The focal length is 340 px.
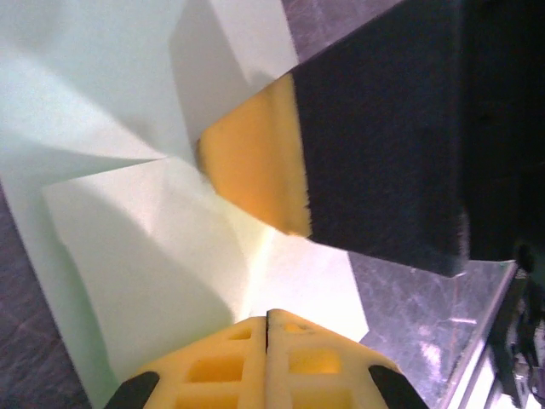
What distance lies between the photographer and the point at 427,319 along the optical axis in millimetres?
180

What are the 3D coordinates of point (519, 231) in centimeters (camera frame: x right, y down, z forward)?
(5.5, 0.6, 7.3)

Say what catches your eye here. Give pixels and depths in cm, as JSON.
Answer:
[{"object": "paper", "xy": [128, 256], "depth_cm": 8.2}]

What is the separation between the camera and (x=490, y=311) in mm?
245

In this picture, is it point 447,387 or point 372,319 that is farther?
point 447,387

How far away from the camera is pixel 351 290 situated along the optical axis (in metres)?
0.138

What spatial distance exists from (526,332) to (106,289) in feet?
1.046

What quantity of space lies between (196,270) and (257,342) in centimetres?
2.9

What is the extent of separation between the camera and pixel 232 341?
74 millimetres

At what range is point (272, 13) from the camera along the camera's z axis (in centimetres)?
11.9

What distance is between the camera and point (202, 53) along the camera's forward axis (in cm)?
9.9

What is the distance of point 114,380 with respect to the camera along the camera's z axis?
0.078 meters

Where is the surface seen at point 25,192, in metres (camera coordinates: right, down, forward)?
(-0.051, -0.003, 0.069)

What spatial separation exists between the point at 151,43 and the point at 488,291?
0.269m

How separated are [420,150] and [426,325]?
0.488 ft

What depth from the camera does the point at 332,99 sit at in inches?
2.49

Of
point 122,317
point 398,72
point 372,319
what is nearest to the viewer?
point 398,72

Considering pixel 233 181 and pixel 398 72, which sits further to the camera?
pixel 233 181
